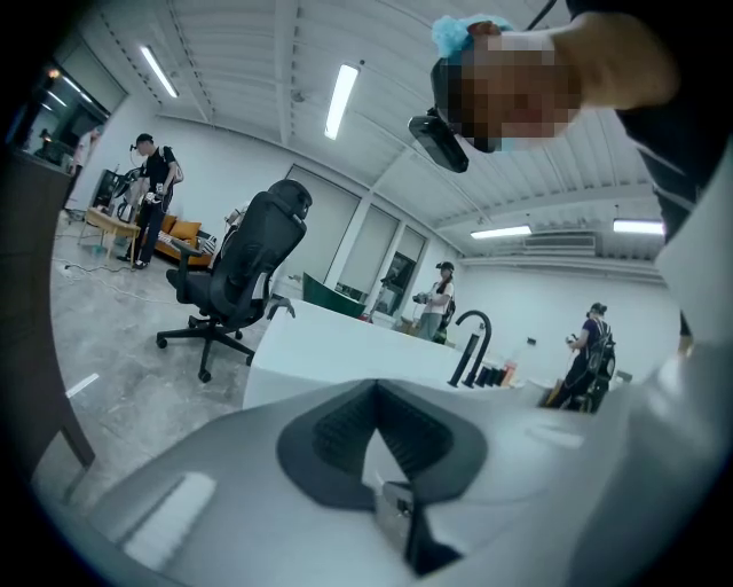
**The point at (x=489, y=315) closer than the point at (x=238, y=273)? Yes or no?**
No

**How far is the point at (x=499, y=297) to the point at (x=226, y=210) (m)? A rough figure will do.**
About 5.9 m

**Which one is farther, camera-wise: the point at (x=393, y=148) or the point at (x=441, y=192)?**
The point at (x=441, y=192)

**As seen in the photo, which lies farther from the camera: the point at (x=505, y=306) or the point at (x=226, y=210)?**
The point at (x=505, y=306)

**Where along the depth axis is the point at (x=499, y=297), counting from the camera (m)? A rough figure will do.**
About 3.4 m

**I'd like to know the distance between the point at (x=393, y=148) and the point at (x=238, y=273). (Unit: m) A rough figure will do.**
About 2.7 m

**What is the true 3D distance from the point at (x=441, y=192) to the point at (x=489, y=315) (m)? A rough figure will do.**
About 2.9 m

